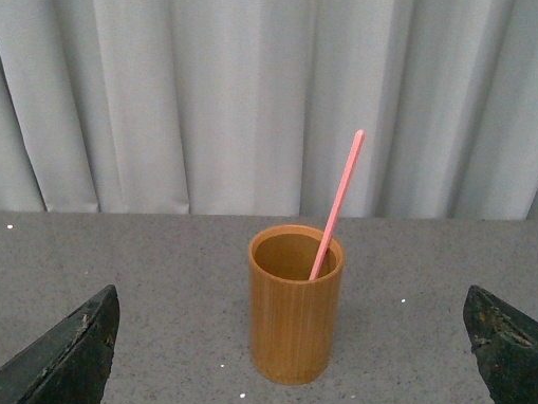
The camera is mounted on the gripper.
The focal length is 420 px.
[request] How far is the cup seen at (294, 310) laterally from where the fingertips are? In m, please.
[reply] 0.03 metres to the right
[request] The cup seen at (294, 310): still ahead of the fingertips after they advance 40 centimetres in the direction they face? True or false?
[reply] False
